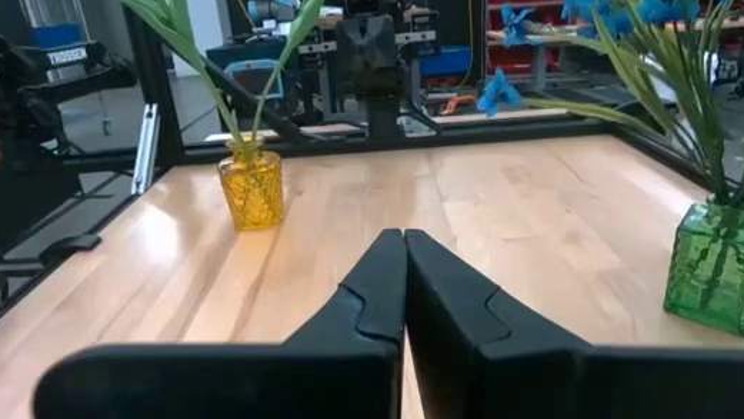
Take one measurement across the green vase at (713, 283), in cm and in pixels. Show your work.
True span ≈ 8.5 cm
Edges: (703, 324), (733, 209)
Span in pixels = √((733 − 703)² + (324 − 209)²) = 119 px
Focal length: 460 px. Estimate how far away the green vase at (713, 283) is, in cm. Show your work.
Depth = focal length × true span / span in pixels = 460 × 8.5 / 119 = 32.9 cm
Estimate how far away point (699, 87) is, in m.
0.286
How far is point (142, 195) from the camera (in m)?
0.667
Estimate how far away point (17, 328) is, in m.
0.393
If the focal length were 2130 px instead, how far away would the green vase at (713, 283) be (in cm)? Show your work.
Depth = focal length × true span / span in pixels = 2130 × 8.5 / 119 = 152.1 cm
